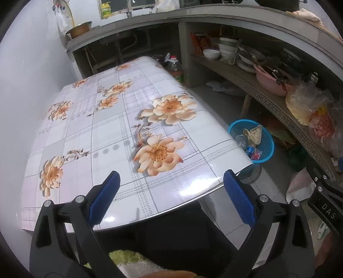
* **larger camera distance the surface at (125, 148) or the surface at (247, 141):** surface at (247, 141)
* **the flower-patterned table at (107, 132) distance from viewpoint (meters):** 0.28
* **nearer to lens (the surface at (108, 35) / the surface at (95, 96)):** surface at (95, 96)
* **the surface at (266, 215) distance from the flower-patterned table at (107, 132) (meters):** 0.31
* **the surface at (130, 69) / the surface at (95, 96) distance (meters):** 0.24
* **camera-to-surface at (267, 78) distance (meters):** 0.47
* **the surface at (130, 69) distance to camera (meters):** 0.54
* **3D distance between the surface at (125, 148) and the surface at (267, 78) (meters):** 0.66
